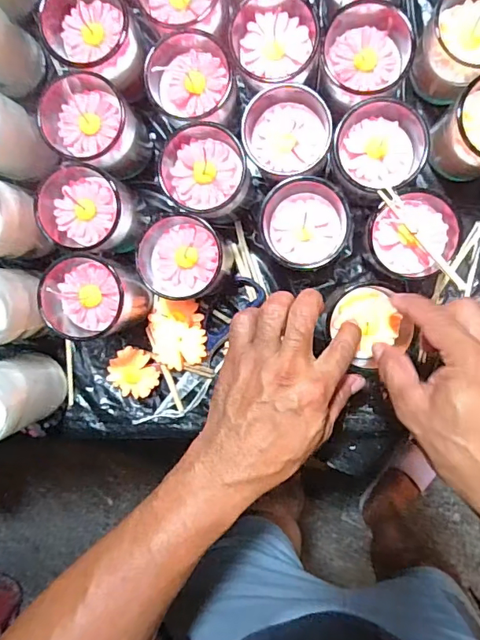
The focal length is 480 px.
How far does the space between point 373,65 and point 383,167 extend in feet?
0.270

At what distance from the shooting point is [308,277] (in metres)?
0.468

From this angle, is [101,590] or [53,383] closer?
[101,590]

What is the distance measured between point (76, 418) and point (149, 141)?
28.6 cm

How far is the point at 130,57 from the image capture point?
1.355 ft

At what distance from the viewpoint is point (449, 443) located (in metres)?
0.294

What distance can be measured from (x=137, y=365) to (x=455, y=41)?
1.320ft

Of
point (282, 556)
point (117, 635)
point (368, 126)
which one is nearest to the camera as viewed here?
point (117, 635)

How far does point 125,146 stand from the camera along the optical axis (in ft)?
1.374

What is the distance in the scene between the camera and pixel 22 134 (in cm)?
42.3

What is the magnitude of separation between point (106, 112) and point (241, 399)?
264 millimetres

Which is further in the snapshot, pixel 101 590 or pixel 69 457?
pixel 69 457

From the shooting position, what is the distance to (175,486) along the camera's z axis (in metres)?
0.340

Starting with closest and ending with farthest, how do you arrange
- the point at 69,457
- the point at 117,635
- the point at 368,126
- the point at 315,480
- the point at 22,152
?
1. the point at 117,635
2. the point at 368,126
3. the point at 22,152
4. the point at 315,480
5. the point at 69,457

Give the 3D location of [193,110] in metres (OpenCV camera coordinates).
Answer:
(-0.038, -0.175, 0.394)

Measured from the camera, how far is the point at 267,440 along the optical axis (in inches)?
13.27

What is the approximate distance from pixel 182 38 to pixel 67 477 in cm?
121.9

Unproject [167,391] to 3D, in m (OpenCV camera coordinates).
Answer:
(-0.071, 0.070, 0.485)

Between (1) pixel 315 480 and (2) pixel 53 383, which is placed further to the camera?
(1) pixel 315 480

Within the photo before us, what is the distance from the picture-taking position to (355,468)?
0.504m

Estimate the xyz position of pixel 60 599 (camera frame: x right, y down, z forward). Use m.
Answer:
(-0.113, 0.177, 0.320)

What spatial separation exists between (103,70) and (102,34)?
27 millimetres

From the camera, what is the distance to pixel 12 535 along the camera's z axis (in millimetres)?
1307
